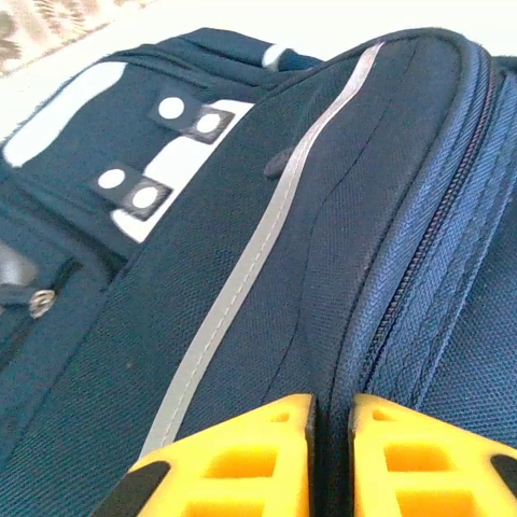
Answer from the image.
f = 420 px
Operator: Which direction and how far sideways to align the fingertips with the zipper at [472, 151]?
Robot: 3.6 cm to the right
Operator: How much approach distance remains between the fingertips and the backpack at [419, 269]?
Robot: approx. 1.5 cm
Operator: In gripper-forward terms, how far away is the zipper at [472, 151] from the tips?
Robot: approx. 3.6 cm
Operator: to reach the backpack at [419, 269] do the jaws go right?
Robot: yep
